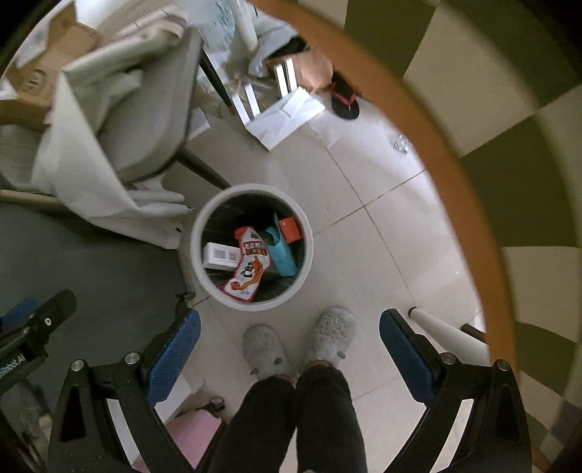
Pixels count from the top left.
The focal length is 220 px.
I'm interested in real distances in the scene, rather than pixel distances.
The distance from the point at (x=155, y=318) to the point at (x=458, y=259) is 97.8 cm.
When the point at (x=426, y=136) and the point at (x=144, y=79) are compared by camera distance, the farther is the point at (x=144, y=79).
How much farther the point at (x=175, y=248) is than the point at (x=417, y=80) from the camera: 56.8 cm.
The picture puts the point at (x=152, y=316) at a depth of 49.2 cm.
